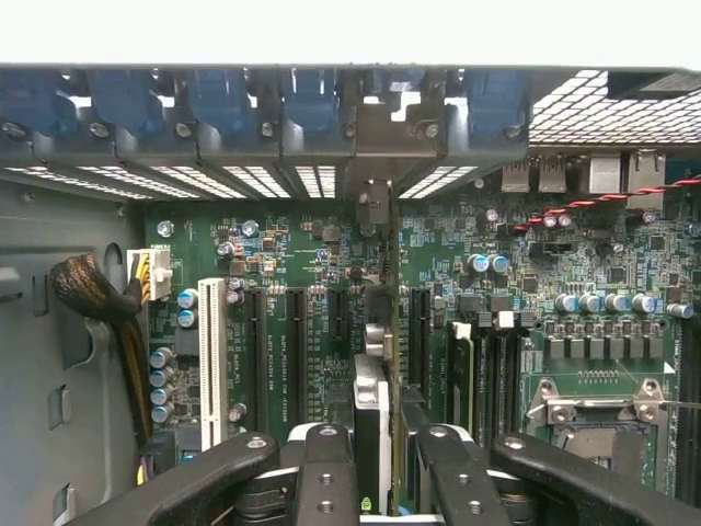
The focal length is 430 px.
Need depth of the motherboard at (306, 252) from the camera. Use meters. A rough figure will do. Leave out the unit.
0.22
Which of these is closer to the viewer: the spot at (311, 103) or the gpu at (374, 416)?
spot at (311, 103)
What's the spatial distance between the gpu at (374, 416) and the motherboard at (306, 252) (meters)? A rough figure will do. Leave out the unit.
0.10
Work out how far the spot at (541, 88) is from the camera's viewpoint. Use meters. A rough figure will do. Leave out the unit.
0.11
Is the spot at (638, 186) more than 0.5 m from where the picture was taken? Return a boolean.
false
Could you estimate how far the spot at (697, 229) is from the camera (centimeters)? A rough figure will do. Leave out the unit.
22
